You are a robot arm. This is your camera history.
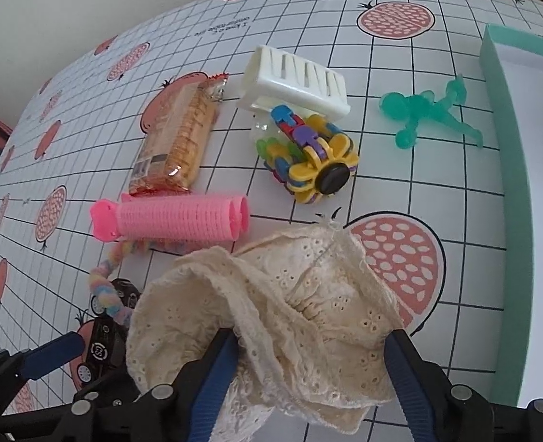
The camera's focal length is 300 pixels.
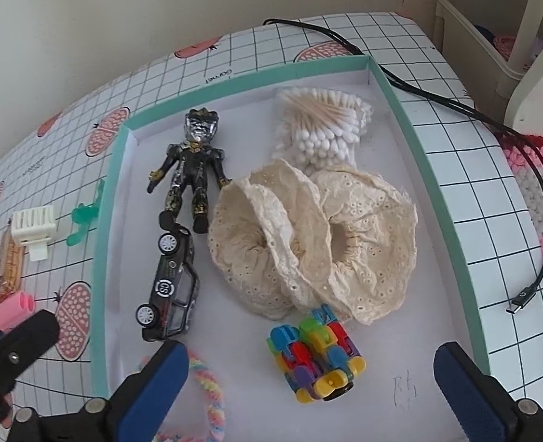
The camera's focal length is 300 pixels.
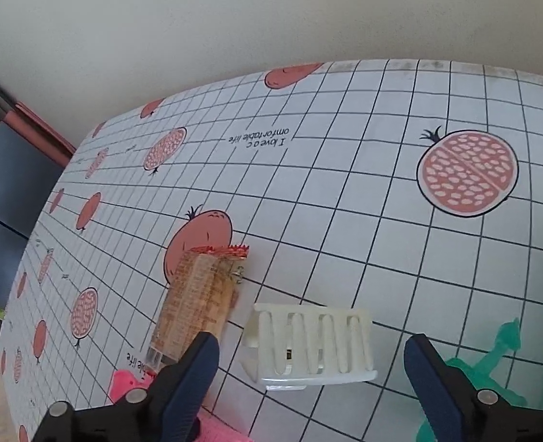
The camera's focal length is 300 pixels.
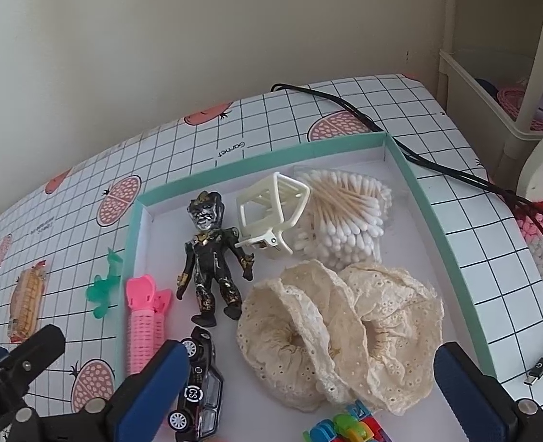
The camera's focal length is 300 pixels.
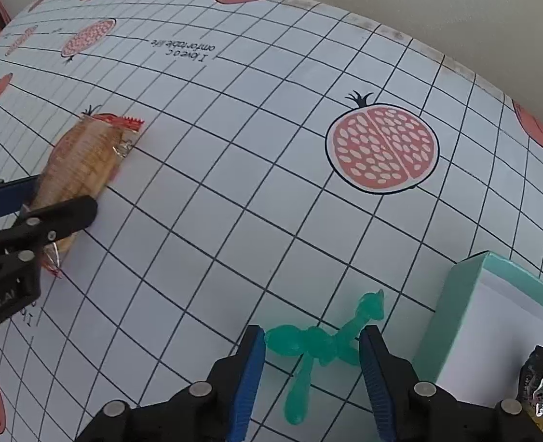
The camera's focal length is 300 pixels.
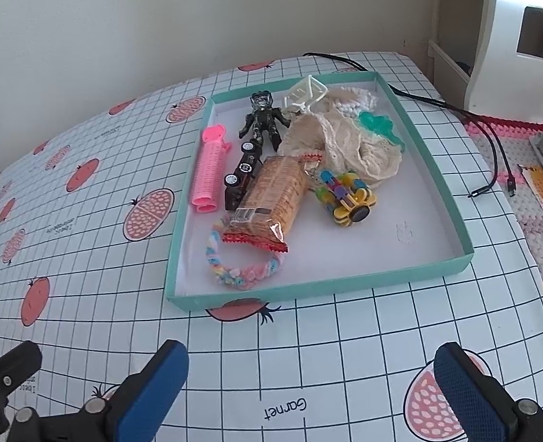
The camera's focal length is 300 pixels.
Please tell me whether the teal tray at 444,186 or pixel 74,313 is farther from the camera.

pixel 74,313

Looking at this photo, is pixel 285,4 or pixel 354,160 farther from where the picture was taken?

pixel 285,4

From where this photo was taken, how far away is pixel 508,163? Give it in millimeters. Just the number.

246

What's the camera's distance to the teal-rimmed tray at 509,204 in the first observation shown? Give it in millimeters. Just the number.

108

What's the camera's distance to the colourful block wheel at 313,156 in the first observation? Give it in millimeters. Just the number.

118

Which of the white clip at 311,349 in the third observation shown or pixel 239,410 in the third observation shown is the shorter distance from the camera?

white clip at 311,349 in the third observation shown

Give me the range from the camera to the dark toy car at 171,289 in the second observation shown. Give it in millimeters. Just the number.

158

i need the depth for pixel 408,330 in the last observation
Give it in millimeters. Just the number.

181

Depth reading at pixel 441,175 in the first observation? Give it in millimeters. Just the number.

132

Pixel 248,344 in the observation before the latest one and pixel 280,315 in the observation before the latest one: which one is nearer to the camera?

pixel 248,344 in the observation before the latest one

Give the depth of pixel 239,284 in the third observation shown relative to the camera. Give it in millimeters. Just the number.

185

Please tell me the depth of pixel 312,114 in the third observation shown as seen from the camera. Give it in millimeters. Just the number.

237

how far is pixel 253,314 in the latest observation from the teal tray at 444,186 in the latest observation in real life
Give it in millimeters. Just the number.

187

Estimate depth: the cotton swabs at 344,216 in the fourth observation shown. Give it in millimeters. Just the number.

187

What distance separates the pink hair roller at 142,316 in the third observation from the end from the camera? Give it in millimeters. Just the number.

185

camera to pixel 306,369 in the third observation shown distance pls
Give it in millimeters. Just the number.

97

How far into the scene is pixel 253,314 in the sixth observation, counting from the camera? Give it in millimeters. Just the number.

215

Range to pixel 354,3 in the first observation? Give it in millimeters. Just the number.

211

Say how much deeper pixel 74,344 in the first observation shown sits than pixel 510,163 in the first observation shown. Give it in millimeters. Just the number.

39

